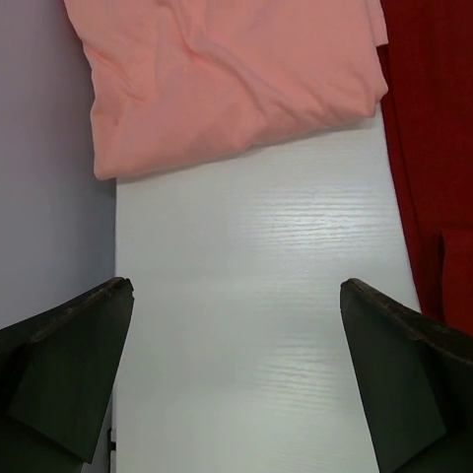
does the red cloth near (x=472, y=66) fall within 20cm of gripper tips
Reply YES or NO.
NO
